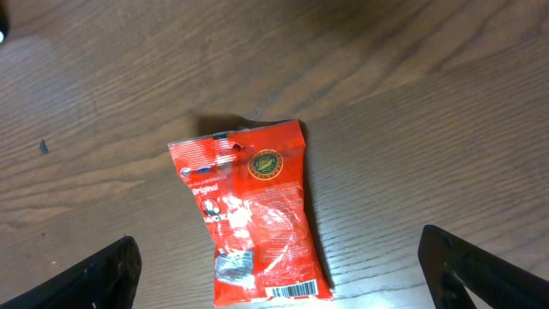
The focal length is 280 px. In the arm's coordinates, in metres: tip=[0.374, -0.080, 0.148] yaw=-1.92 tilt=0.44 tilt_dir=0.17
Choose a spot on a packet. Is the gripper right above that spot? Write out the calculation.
Packet: pixel (238, 166)
Where the gripper would land: (313, 184)
Offset right in the picture ≈ -0.059 m
Offset up in the picture ≈ 0.017 m
Picture right, in the arm's axes = (cos(yaw), sin(yaw)) = (cos(-1.92), sin(-1.92)) = (-0.342, -0.940)
Picture up, in the arm's axes = (-sin(yaw), cos(yaw)) = (0.940, -0.342)
Move = offset right × picture right + offset up × picture up = -0.059 × (-0.342, -0.940) + 0.017 × (0.940, -0.342) = (0.036, 0.050) m
Goal = tip + move = (0.374, -0.080) + (0.036, 0.050) = (0.410, -0.030) m
Length of the move = √(0.036² + 0.050²) = 0.062 m
Lined up (within 0.02 m)? 0.062 ≥ 0.02, so no
